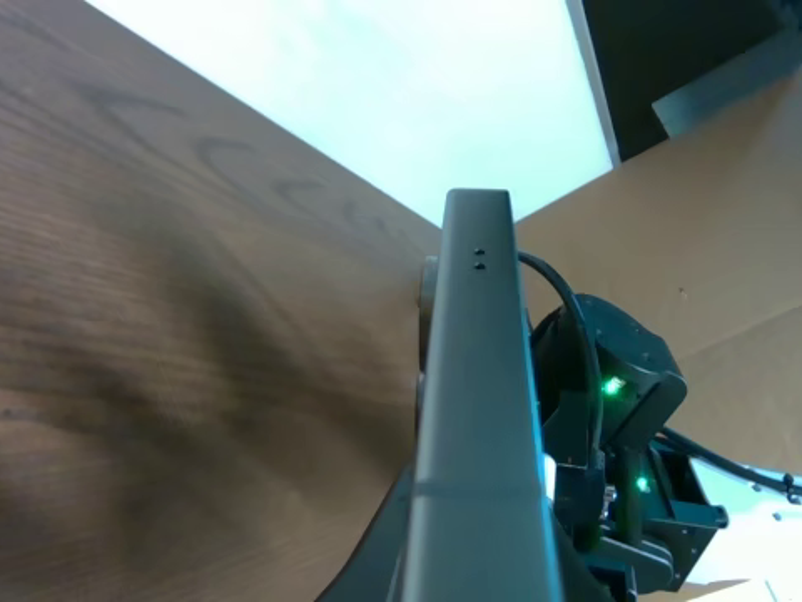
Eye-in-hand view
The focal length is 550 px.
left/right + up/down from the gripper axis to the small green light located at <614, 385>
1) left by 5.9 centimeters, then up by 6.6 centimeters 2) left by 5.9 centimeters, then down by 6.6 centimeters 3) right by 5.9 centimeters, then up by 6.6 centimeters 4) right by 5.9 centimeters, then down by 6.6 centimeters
4)
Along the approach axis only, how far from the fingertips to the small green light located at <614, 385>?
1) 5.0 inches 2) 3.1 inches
1)
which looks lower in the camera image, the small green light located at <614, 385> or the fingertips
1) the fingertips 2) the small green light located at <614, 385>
1)
